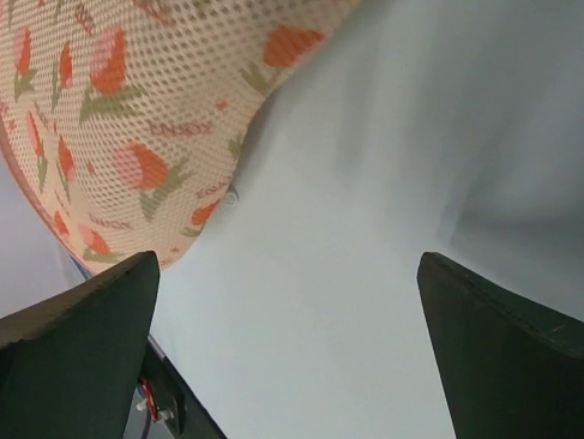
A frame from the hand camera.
Is pixel <272, 289> less than 44 cm out from the lens?
Yep
Pixel <218, 316> from pixel <355, 73>, distance?
I get 22.5 cm.
Pixel <157, 383> is how far from the camera?
It's about 49.6 cm away.
Depth difference? pixel <451, 406> vs. pixel <531, 307>.
Pixel <451, 406> is 2.6 cm farther back.
Is the gap between the camera and pixel <259, 236> smaller than 60 cm?
Yep
what is distance of pixel <355, 73> to the camera
About 17.6 cm.
Looking at this photo, what's the depth of pixel <218, 316>?
Looks like 34.6 cm.
